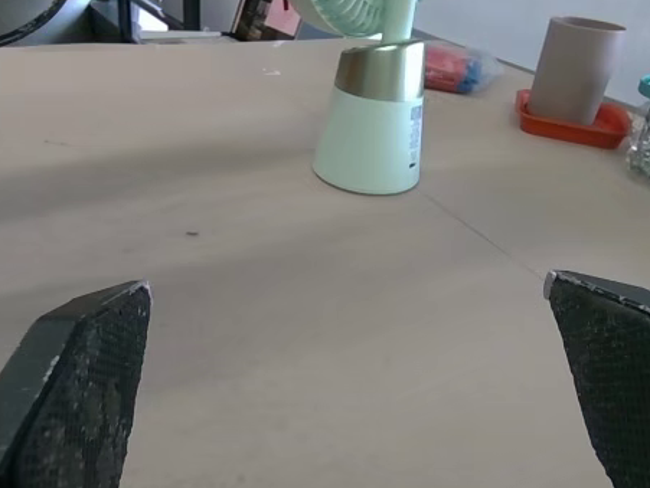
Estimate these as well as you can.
| distant one of point x=610, y=449, point x=297, y=238 | point x=297, y=238 |
| the fan near x=379, y=110 depth (cm) | 39 |
| point x=519, y=222 depth (from camera) (cm) | 39 |
